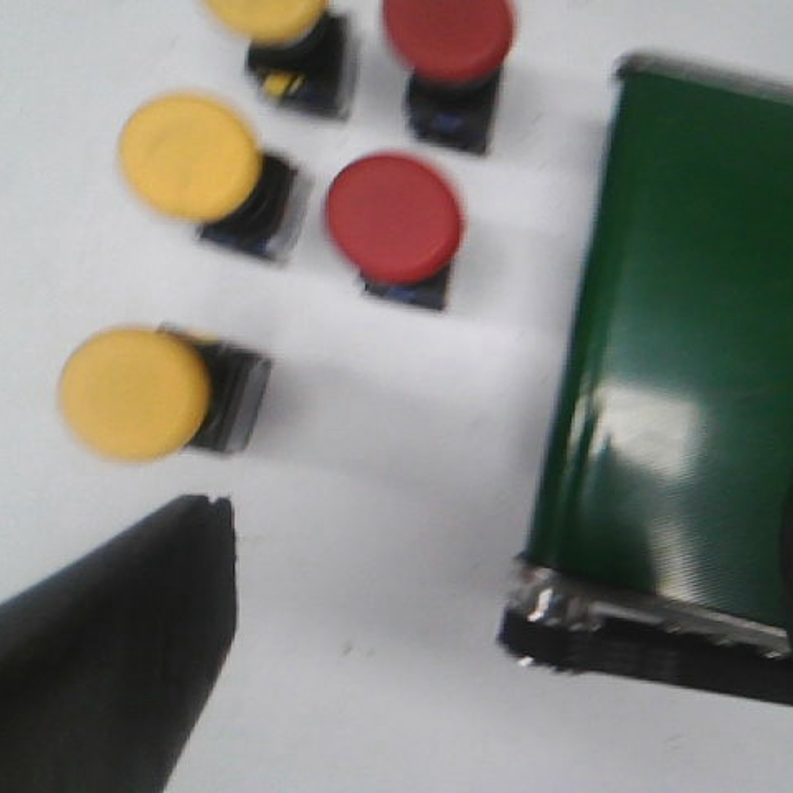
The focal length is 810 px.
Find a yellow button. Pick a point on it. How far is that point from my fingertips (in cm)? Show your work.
Where the fingertips would meet: pixel (507, 594), depth ≈ 11.6 cm
Yellow button: pixel (136, 384), depth ≈ 21.6 cm
Ahead = object depth − fingertip depth = 21.6 − 11.6 = 10.0 cm
Right of the fingertips ≈ -9.8 cm
Down from the fingertips ≈ -2.7 cm
Distance = √(ahead² + right² + down²) = √(10.0² + (-9.8)² + (-2.7)²) = 14.3 cm
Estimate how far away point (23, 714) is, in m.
0.068
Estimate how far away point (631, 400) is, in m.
0.225
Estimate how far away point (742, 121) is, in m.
0.230
